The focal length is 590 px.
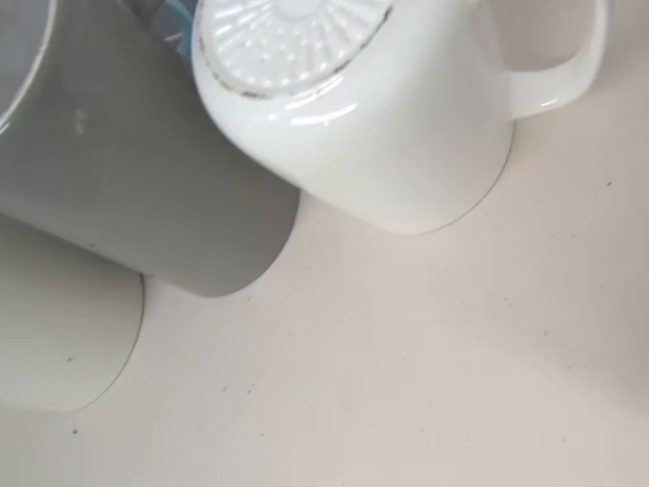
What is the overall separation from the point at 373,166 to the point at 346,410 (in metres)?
0.094

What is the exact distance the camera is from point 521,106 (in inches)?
8.72

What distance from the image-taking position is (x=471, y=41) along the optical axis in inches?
7.07

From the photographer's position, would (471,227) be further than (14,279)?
No

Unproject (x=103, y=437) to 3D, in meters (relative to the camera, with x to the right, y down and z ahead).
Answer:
(-0.099, 0.086, 0.297)

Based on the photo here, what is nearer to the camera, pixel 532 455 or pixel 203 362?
pixel 532 455

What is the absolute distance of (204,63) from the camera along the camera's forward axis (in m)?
0.198

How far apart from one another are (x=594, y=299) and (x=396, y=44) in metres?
0.103

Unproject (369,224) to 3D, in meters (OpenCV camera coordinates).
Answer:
(0.020, -0.006, 0.238)

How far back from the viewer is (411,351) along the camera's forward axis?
22.5 centimetres

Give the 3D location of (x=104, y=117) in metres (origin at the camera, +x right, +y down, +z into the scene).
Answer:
(-0.063, -0.034, 0.203)

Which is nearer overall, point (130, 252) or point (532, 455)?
point (532, 455)

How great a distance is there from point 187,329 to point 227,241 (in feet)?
0.191

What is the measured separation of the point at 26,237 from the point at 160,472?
0.343 feet

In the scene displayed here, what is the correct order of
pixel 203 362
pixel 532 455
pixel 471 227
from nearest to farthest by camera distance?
pixel 532 455 → pixel 471 227 → pixel 203 362

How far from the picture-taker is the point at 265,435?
249 mm

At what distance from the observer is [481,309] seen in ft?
0.705

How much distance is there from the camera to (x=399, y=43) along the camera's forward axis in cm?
16.7

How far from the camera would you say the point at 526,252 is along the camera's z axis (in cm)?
21.2

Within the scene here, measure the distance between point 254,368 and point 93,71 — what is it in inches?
4.79

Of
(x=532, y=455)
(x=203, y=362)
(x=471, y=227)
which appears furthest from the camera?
(x=203, y=362)

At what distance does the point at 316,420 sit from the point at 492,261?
0.091m

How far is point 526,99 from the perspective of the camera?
0.221 meters
